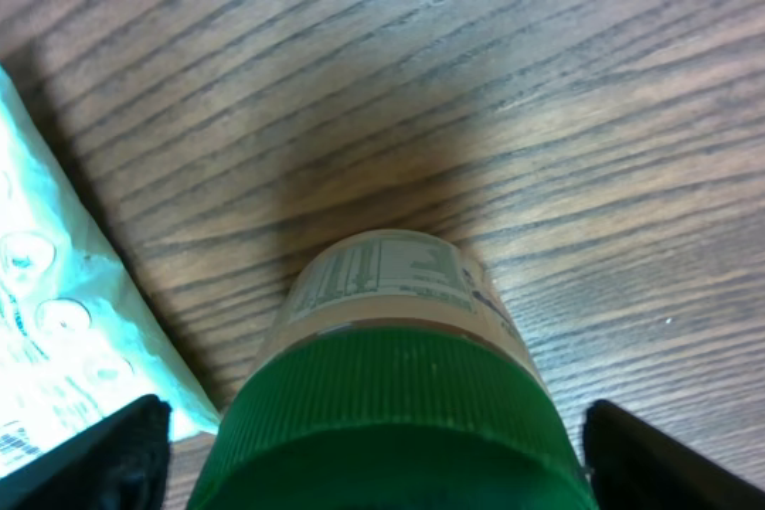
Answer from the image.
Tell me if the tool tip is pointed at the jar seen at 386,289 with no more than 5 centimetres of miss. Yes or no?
yes
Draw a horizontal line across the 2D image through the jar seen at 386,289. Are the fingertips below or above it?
below
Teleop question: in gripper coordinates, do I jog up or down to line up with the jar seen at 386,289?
up
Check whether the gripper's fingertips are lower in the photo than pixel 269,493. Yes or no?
no
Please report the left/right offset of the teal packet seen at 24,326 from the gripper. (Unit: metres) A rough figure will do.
left: 0.09 metres
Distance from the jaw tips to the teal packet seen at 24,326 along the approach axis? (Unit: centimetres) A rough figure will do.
about 3 centimetres
